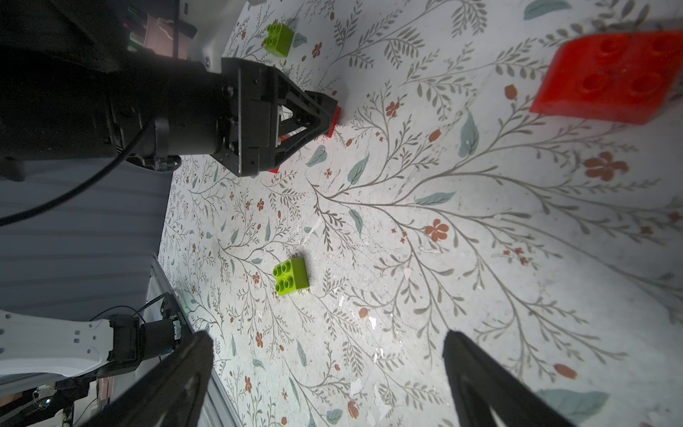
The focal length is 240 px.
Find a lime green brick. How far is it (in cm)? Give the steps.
Pixel: (290, 274)
Edge pixels: (276, 279), (306, 273)
Apparent size = √((306 - 276)² + (279 - 273)²) = 31 px
True size ≈ 3.6 cm
Depth = focal length × true size / apparent size = 240 × 3.6 / 31 = 27.9 cm
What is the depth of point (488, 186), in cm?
16.1
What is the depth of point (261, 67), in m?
0.16
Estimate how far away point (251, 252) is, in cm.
35.0
